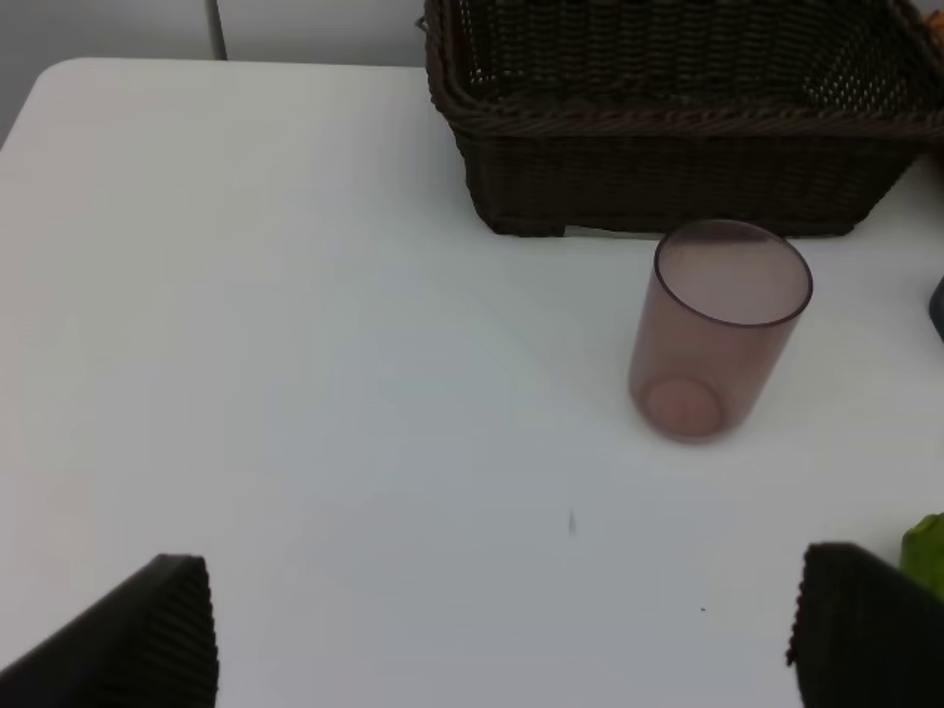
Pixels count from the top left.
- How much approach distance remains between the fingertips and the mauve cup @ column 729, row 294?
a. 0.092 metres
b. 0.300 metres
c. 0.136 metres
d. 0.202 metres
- b.
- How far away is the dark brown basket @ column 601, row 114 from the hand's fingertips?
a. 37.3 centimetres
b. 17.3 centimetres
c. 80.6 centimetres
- a.
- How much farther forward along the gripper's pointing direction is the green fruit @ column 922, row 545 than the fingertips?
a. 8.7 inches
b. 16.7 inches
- a.
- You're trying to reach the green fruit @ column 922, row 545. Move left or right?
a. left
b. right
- b.
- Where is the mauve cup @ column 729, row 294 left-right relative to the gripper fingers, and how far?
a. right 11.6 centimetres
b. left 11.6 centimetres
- a.
